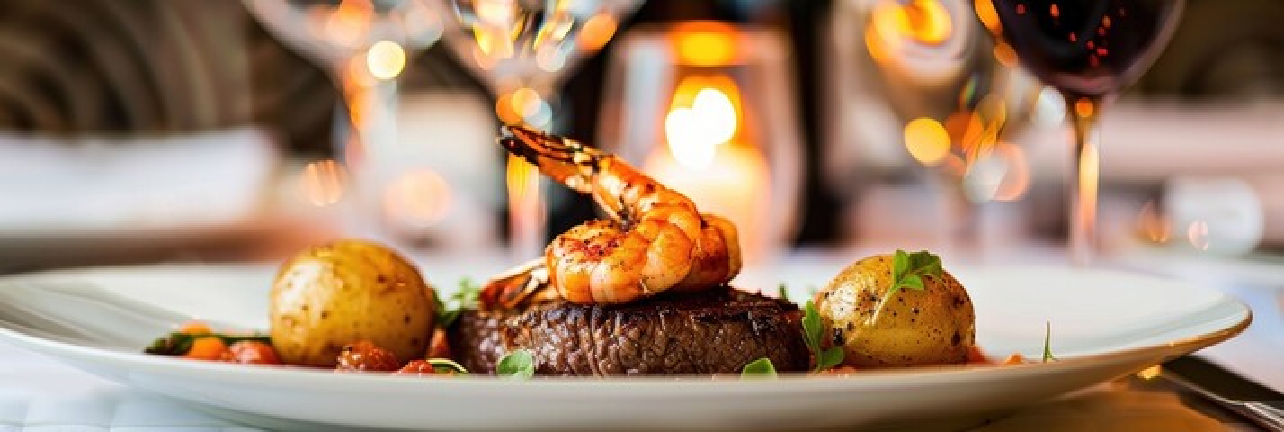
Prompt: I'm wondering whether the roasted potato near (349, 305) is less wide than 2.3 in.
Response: Yep

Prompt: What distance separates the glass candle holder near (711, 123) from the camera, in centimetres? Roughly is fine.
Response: 109 cm

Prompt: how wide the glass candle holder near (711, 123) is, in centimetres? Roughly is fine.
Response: 8 cm

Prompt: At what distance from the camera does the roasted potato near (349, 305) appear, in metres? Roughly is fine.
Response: 0.69 m

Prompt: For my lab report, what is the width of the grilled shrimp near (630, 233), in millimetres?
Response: 36 mm

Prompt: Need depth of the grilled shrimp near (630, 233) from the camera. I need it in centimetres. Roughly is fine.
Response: 63 cm

